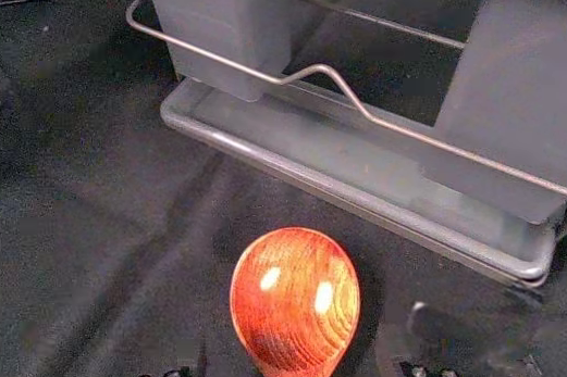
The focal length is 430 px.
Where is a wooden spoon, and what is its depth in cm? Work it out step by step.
Location: (296, 290)
Edges: (263, 236), (331, 374)
Span in pixels = √((331 − 263)² + (374 − 236)²) = 154 px
Actual span ≈ 6.8 cm
Distance from the camera = focal length × actual span / span in pixels = 430 × 6.8 / 154 = 19.0 cm
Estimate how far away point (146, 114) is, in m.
0.291
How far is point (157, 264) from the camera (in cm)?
23.7
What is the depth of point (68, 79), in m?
0.314
